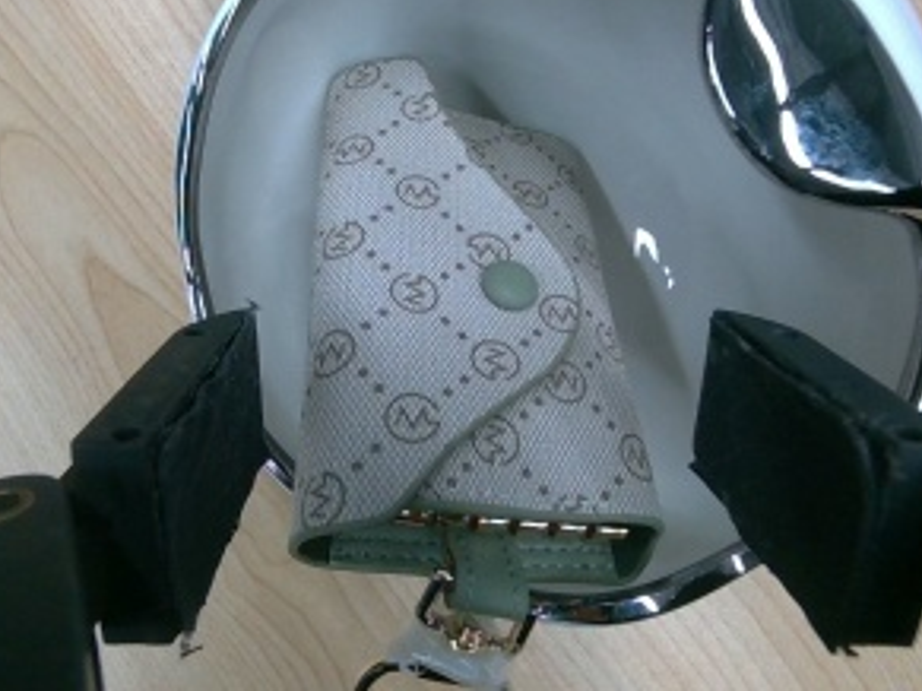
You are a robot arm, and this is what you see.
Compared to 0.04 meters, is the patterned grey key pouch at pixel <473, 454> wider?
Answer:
Yes
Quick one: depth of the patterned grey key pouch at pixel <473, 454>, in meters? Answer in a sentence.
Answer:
Measured from the camera, the patterned grey key pouch at pixel <473, 454> is 0.110 meters away.
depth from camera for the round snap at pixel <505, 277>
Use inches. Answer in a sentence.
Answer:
The round snap at pixel <505, 277> has a depth from the camera of 4.9 inches.
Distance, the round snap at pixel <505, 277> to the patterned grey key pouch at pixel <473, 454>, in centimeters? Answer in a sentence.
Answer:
The estimated distance from the patterned grey key pouch at pixel <473, 454> to the round snap at pixel <505, 277> is 3.3 centimeters.
